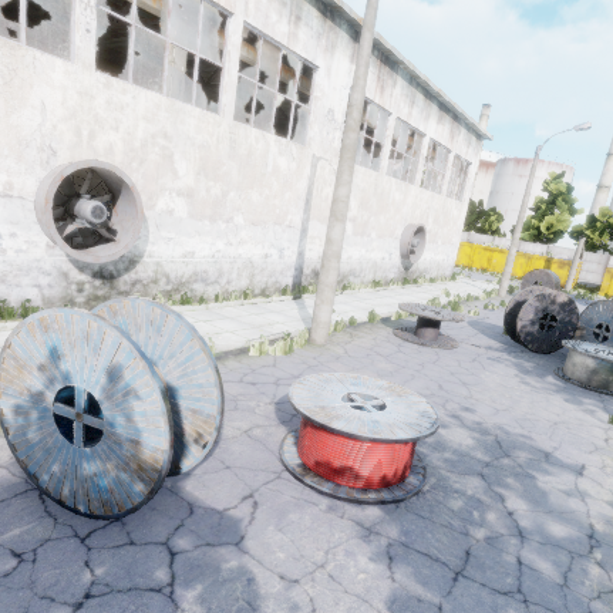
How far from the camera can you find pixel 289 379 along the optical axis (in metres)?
9.01

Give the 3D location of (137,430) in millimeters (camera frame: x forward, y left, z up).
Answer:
(4154, 1511, -1122)

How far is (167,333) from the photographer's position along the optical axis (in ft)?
16.2

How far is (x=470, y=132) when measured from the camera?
94.1 feet

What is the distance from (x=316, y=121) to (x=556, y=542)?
1507cm

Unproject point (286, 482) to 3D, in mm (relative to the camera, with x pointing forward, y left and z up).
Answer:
(5566, 234, -2192)

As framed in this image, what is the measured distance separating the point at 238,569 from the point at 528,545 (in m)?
3.29

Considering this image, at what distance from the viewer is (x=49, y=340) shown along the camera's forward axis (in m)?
4.38

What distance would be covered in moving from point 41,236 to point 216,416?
7.69 m

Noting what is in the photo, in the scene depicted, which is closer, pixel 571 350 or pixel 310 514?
pixel 310 514

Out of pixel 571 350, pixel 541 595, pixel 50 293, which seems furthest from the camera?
pixel 571 350

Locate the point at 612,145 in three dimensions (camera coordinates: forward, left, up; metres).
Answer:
(68.19, -47.04, 24.57)

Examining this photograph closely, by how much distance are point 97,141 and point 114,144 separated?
41cm

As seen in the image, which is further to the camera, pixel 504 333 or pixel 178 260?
pixel 504 333

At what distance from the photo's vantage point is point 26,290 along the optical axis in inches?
404

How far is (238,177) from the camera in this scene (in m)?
14.3

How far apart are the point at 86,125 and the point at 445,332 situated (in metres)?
11.8

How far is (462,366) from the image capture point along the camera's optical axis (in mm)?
11638

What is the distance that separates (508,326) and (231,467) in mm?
12065

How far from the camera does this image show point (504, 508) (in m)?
5.60

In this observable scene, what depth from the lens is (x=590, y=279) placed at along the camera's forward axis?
45.3 meters

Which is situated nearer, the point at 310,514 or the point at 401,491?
the point at 310,514

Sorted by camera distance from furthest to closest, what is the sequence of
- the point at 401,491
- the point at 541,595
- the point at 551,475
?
the point at 551,475
the point at 401,491
the point at 541,595
